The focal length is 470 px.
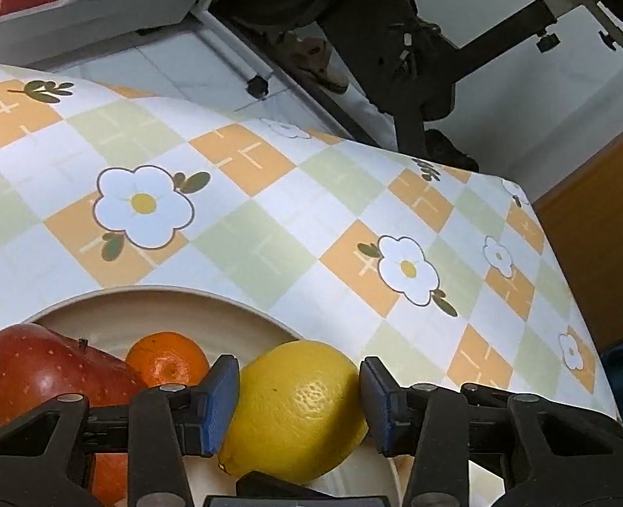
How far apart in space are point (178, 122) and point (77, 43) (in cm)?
75.9

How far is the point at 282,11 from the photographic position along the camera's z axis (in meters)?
1.102

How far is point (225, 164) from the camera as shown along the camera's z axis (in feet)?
0.945

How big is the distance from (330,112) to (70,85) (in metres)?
1.054

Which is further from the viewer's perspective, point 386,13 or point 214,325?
point 386,13

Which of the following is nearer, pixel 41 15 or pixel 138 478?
pixel 138 478

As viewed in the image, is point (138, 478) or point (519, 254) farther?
point (519, 254)

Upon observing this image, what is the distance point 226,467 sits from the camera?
0.154m

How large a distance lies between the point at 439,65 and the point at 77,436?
3.494ft

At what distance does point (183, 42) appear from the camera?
3.645 feet

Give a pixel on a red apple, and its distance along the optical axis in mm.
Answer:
(45, 379), 116 mm

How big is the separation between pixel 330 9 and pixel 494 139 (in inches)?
23.44

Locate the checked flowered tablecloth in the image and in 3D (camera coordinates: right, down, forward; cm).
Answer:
[245, 223], at (-3.8, -1.8, 27.1)

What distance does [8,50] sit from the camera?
0.672m

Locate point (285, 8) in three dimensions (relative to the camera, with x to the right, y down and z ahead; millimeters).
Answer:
(-62, -634, 1093)

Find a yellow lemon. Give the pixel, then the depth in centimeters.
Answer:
(295,410), 14.5 centimeters

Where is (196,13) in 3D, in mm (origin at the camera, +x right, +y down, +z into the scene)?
(-296, -629, 1084)

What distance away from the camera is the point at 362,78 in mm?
1127

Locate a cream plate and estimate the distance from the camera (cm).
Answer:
[158,304], 18.9 cm

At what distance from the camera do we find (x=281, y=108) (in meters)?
1.175

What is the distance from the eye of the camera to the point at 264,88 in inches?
44.74

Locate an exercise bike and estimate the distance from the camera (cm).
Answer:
(401, 23), 87.6 cm
